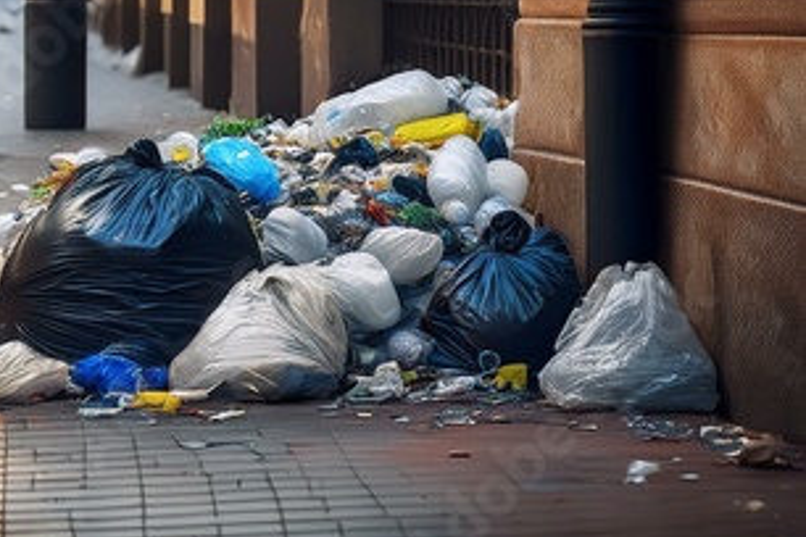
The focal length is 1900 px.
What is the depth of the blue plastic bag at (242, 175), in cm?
776.2
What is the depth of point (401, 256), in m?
6.629
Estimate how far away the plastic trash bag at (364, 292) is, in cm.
630.1
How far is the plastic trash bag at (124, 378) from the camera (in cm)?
588.7
